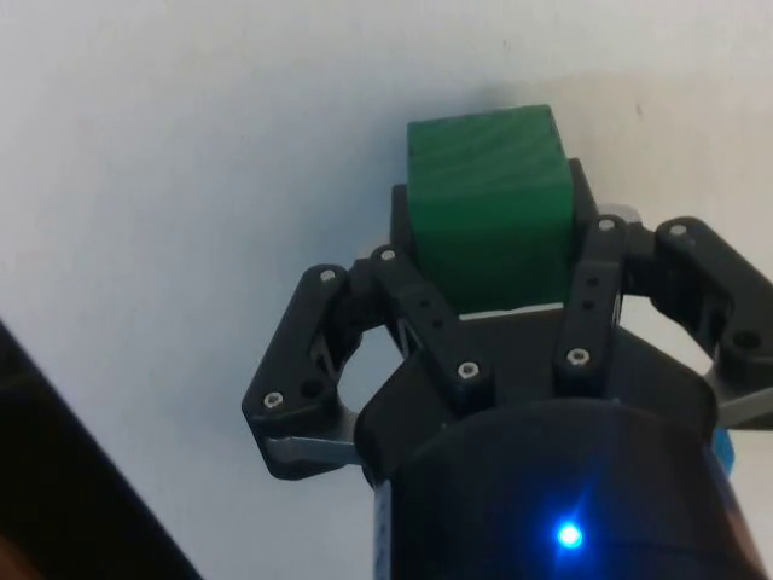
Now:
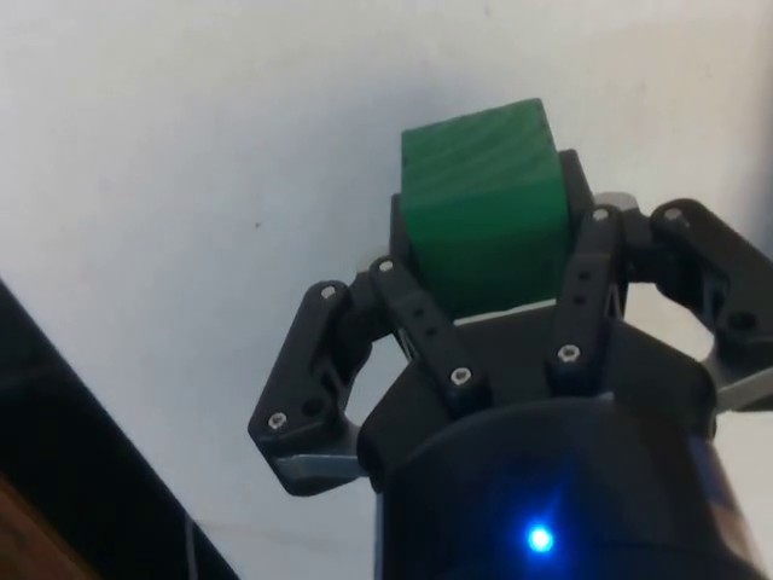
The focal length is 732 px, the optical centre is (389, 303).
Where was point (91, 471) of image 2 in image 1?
[100, 538]
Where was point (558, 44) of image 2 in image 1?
[716, 147]
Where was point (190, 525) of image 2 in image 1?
out of view
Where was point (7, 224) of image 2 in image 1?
[42, 295]
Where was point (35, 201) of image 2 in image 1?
[78, 274]
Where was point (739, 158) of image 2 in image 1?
out of view
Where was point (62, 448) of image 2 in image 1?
[70, 514]
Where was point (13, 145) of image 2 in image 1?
[60, 215]
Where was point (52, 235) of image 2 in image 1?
[93, 309]
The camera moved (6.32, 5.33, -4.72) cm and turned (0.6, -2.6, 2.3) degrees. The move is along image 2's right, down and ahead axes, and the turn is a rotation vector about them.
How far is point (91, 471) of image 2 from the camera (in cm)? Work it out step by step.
In image 1: (100, 538)
Lens distortion: small
Corrected for the turn = (100, 538) rotated by (-0.6, 2.6, -2.3) degrees = (146, 553)
Disparity in y = 553 - 471 = 82 px
Pixels from centre = 553 - 303 = 250 px
Depth = (focal length * move down - pixels from centre * move ahead) / disparity = (732 * 5.33 - 250 * (-4.72)) / 82 = (3901.56 - (-1180)) / 82 = 5081.56 / 82 = 62.0 cm
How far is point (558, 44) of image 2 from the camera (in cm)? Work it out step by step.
In image 1: (716, 147)
Lens distortion: small
Corrected for the turn = (716, 147) rotated by (-0.6, 2.6, -2.3) degrees = (749, 138)
Disparity in x = 749 - 558 = 191 px
Pixels from centre = 749 - 389 = 360 px
Depth = (focal length * move right - pixels from centre * move ahead) / disparity = (732 * 6.32 - 360 * (-4.72)) / 191 = (4626.24 - (-1699.2)) / 191 = 6325.44 / 191 = 33.1 cm
